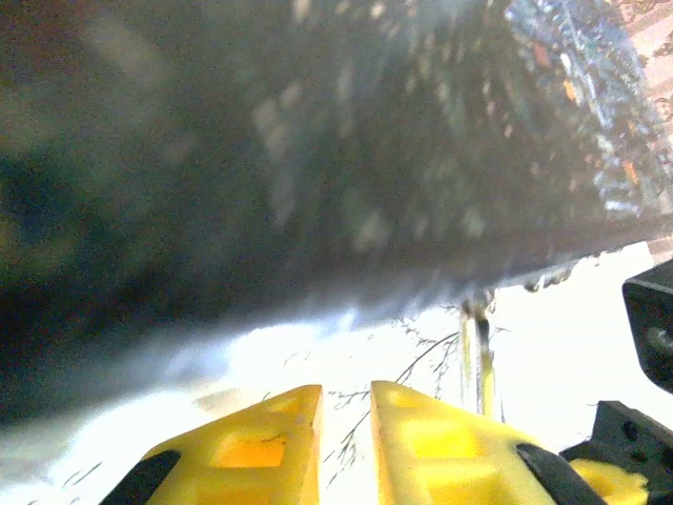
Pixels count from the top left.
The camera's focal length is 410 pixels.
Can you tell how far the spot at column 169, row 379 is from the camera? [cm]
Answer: 9.5 cm, roughly.
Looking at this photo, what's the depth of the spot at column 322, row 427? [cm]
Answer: 8.9 cm or so.
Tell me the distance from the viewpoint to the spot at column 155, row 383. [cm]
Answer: I'd say 9.3 cm.
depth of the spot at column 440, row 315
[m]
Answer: It's about 0.173 m away.
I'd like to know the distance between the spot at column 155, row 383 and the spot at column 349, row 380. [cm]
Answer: roughly 6.0 cm
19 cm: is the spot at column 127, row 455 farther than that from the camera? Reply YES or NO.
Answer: NO
